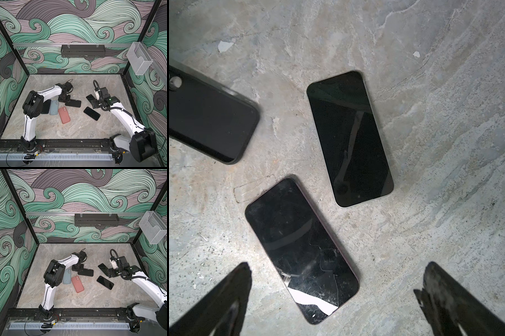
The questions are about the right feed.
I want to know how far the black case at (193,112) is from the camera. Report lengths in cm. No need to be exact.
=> Approx. 24 cm
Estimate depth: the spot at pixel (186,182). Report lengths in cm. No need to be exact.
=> Approx. 23 cm
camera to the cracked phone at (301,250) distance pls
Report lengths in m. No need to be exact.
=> Approx. 0.22 m
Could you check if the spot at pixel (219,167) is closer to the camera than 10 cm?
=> Nope
